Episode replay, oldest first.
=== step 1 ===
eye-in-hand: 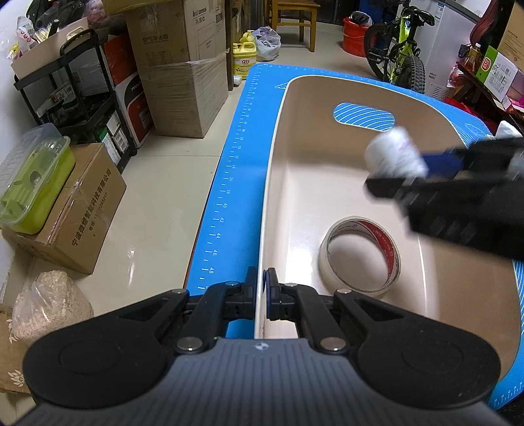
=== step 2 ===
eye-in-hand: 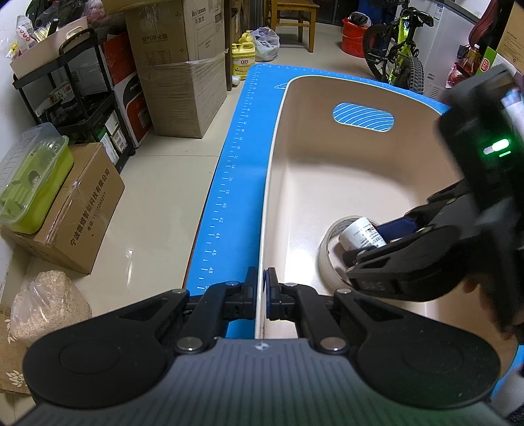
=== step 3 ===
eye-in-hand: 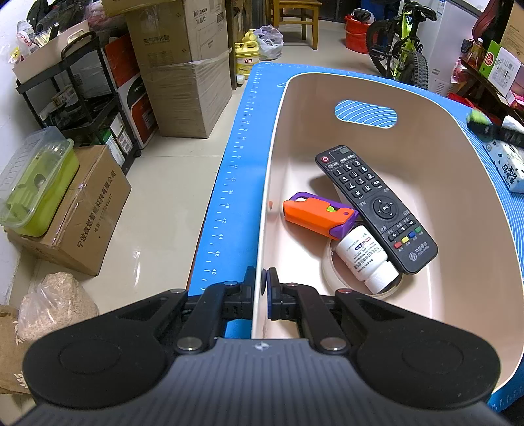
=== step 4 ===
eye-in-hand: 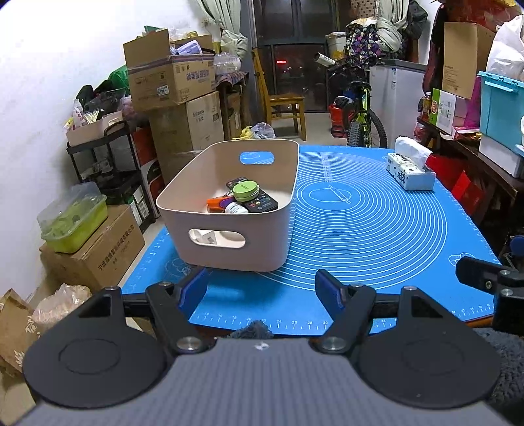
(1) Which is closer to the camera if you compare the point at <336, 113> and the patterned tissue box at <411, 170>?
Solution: patterned tissue box at <411, 170>
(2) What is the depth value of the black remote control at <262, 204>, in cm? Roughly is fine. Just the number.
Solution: 45
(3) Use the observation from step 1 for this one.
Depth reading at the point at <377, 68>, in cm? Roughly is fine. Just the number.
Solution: 139
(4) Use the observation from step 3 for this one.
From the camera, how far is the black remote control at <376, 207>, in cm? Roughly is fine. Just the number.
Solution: 23
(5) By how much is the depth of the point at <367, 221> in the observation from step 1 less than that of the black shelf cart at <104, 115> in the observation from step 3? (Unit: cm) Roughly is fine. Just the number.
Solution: 46
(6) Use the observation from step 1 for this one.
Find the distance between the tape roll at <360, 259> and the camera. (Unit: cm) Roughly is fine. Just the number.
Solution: 24
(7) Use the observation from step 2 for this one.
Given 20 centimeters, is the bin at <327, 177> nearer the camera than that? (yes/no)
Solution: no
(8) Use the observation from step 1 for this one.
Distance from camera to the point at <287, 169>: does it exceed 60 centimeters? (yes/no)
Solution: no
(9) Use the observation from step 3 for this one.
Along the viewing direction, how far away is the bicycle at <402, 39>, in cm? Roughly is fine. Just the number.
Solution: 73
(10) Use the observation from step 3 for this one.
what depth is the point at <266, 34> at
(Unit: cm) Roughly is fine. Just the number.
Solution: 140
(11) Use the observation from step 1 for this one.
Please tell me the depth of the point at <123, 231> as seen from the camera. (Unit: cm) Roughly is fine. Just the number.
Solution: 77
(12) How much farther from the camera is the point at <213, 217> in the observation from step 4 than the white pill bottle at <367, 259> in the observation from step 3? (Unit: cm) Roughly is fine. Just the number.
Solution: 10
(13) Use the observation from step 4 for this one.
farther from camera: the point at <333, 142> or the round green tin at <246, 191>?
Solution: point at <333, 142>
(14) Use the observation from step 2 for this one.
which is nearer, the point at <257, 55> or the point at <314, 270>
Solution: point at <314, 270>
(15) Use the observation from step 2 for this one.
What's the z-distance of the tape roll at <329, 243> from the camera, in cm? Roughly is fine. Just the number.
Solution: 24
